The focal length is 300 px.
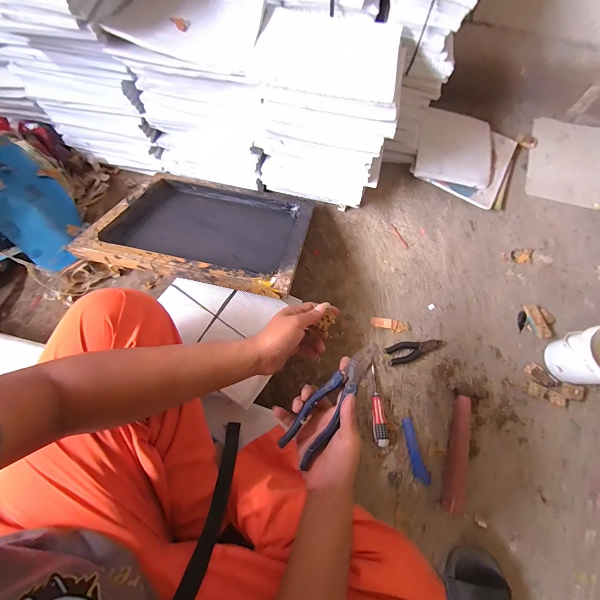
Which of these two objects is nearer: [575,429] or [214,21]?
[214,21]

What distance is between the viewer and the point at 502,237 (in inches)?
31.95

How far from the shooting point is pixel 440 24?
1.838ft

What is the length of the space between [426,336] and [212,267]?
20.90 inches

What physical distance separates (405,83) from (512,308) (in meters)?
0.60

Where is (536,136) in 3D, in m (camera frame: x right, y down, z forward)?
(0.708, -0.490, 0.886)

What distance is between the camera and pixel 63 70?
61.8 cm

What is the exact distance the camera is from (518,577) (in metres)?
0.57

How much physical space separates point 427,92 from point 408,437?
0.78 m

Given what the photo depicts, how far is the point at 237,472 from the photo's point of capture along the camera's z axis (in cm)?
51.6

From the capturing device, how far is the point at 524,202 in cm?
84.4

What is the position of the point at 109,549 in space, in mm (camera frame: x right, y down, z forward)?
(-230, 302, 358)

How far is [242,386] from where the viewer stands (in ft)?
1.83

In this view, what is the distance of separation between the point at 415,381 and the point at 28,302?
3.078 feet

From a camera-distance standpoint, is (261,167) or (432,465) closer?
(432,465)

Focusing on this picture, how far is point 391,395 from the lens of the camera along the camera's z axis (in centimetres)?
69.0

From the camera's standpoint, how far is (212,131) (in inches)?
28.14

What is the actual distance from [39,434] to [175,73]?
0.63 meters

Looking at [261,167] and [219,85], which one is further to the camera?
[261,167]

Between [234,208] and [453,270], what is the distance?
0.61m

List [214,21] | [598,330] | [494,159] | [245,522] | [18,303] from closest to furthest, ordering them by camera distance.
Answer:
[245,522], [214,21], [598,330], [18,303], [494,159]

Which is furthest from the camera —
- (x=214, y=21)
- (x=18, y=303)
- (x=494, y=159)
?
(x=494, y=159)

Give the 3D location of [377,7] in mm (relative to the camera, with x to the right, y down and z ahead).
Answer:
(149, -561, 567)
